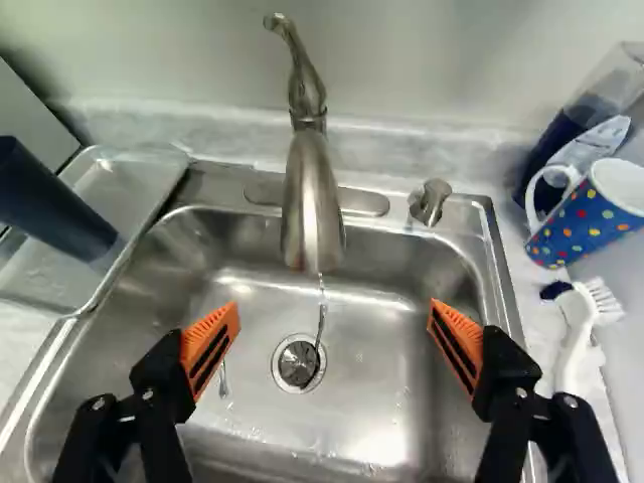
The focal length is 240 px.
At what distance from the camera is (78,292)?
13.60 inches

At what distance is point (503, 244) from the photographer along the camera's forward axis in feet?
1.256

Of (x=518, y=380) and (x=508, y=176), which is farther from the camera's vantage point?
(x=508, y=176)

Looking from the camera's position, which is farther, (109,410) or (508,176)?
(508,176)

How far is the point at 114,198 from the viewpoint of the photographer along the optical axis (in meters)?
0.442

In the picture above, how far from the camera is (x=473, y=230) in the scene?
0.395 meters

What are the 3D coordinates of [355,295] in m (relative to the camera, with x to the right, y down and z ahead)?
(0.056, 0.101, 0.546)

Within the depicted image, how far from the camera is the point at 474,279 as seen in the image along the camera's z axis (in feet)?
1.173

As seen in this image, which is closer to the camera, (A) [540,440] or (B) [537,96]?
(A) [540,440]

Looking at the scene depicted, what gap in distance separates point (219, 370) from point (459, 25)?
66.7 centimetres

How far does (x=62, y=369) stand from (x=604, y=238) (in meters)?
0.695

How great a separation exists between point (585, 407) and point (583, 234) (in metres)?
0.291

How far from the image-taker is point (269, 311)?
535mm

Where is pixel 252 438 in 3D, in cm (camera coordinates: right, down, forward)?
(-13.8, 32.8, 41.8)

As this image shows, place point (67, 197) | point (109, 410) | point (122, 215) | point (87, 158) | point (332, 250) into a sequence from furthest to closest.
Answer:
point (87, 158) → point (122, 215) → point (67, 197) → point (332, 250) → point (109, 410)

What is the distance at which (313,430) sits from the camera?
16.65 inches

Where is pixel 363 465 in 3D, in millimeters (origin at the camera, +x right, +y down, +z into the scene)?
(54, 352, 390)

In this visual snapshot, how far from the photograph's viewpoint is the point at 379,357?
1.571ft

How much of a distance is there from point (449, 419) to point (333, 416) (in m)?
0.207

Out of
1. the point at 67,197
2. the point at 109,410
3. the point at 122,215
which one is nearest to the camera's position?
the point at 109,410

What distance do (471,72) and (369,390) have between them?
0.537 m

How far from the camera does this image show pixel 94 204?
1.444 feet

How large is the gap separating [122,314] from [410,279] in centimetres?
50.0
